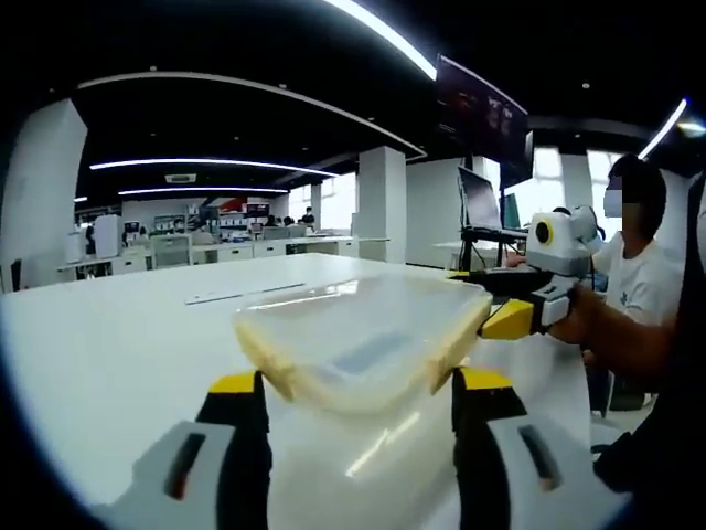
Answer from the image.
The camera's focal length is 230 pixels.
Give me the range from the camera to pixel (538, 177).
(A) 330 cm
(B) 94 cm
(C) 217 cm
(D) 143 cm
A
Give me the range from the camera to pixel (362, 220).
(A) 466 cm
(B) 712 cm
A
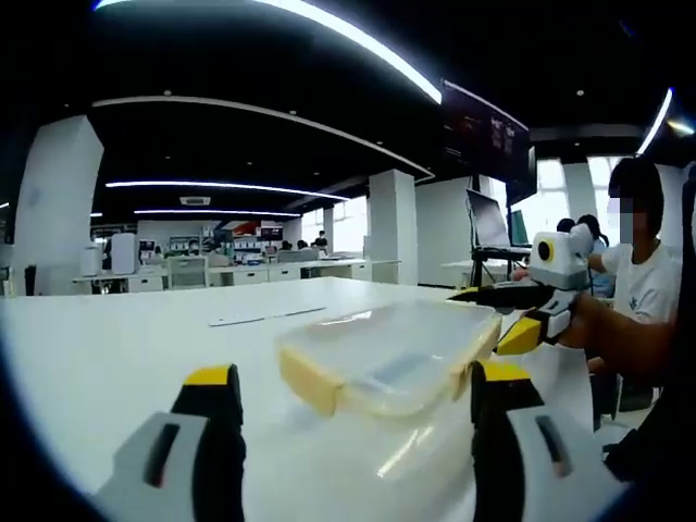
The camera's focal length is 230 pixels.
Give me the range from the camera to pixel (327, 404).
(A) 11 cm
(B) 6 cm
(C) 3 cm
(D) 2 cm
A
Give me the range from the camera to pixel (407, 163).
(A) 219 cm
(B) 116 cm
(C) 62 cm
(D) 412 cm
D
